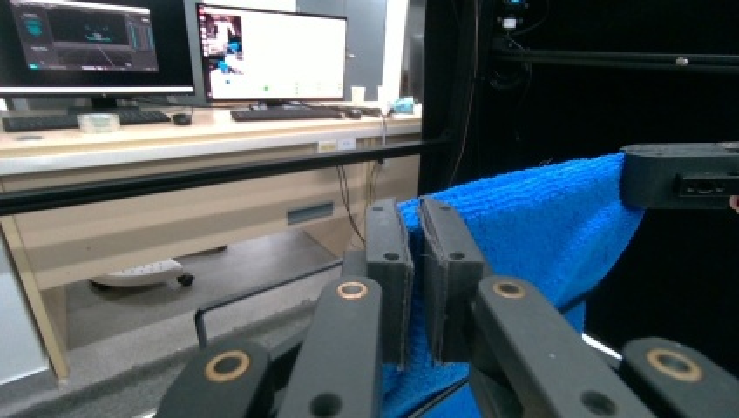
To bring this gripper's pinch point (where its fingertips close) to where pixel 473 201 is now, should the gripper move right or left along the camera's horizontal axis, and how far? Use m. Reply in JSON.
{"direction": "right", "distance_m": 0.024}

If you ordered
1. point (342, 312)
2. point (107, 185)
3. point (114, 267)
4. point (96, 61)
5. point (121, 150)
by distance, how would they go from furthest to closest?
point (96, 61)
point (114, 267)
point (121, 150)
point (107, 185)
point (342, 312)

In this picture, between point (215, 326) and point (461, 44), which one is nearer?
point (461, 44)

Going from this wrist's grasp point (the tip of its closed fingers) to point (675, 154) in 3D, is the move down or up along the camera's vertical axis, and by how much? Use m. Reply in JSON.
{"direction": "up", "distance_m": 0.031}

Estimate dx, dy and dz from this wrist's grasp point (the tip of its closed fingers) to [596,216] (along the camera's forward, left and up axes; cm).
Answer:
(5.3, -9.1, 0.4)

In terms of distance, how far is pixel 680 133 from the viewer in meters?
1.002

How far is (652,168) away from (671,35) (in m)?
1.132

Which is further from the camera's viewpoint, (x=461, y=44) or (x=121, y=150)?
(x=461, y=44)

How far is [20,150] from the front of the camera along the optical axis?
37.31 inches

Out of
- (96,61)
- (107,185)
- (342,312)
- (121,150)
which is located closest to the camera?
(342,312)

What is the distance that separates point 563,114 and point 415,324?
4.511 ft

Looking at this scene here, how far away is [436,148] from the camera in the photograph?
139.5cm

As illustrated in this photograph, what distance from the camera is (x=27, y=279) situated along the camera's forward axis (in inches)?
41.79

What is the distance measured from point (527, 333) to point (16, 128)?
1.484 m

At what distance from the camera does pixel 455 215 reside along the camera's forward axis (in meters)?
0.098

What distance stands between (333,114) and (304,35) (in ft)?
1.148

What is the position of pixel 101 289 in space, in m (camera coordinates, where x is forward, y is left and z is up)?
(1.620, 1.158, -0.349)

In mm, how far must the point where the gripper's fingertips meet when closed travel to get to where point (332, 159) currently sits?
1032

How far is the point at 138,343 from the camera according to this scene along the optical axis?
53.06 inches

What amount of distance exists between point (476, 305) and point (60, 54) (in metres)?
1.650

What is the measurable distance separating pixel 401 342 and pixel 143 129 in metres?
1.366

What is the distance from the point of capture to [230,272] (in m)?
1.797

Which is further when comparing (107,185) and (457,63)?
(457,63)

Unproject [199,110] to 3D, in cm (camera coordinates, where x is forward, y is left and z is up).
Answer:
(152.6, 69.1, 40.0)

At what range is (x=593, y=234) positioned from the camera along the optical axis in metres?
0.165

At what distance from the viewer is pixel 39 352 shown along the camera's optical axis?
3.663ft

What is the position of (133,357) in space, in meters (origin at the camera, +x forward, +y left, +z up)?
(1.287, 0.812, -0.510)
